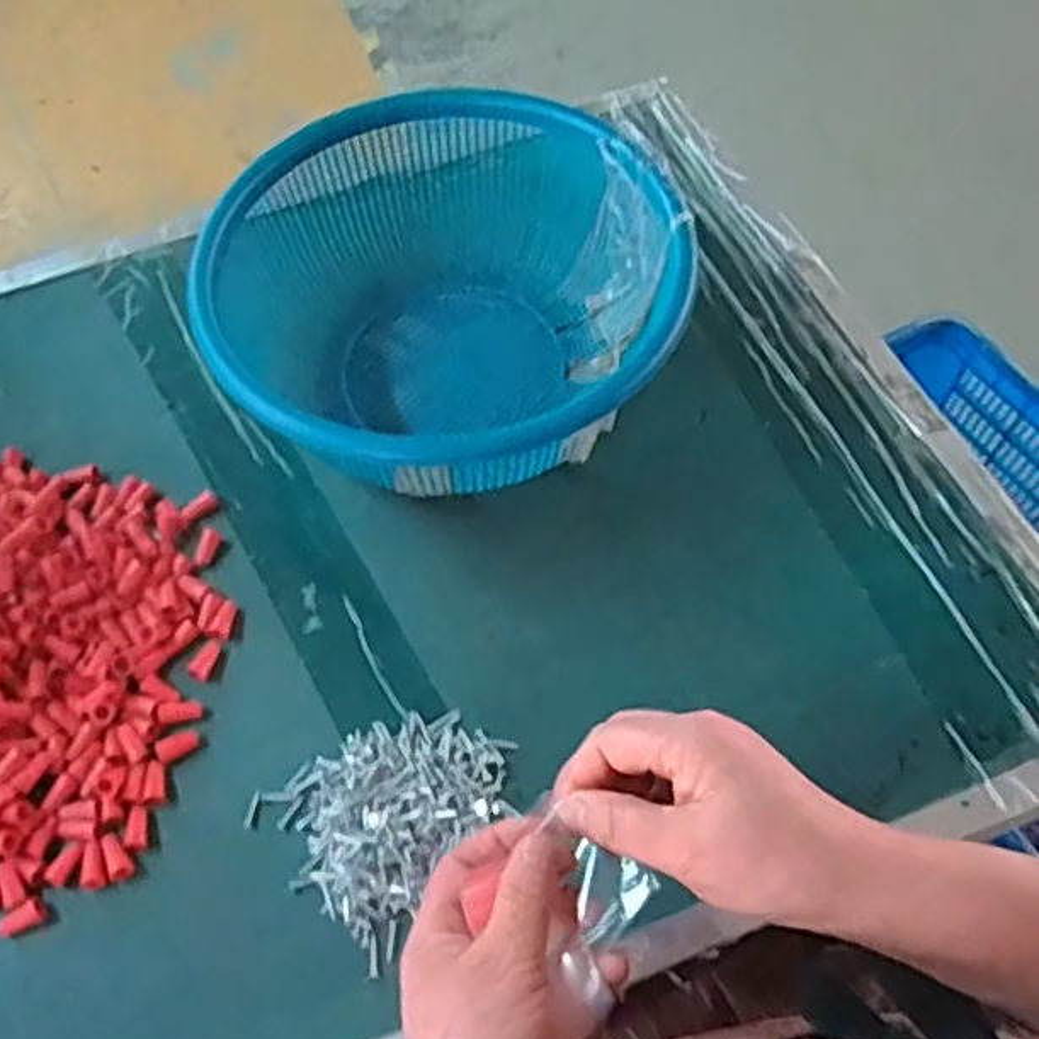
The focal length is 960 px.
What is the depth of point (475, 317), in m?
0.55
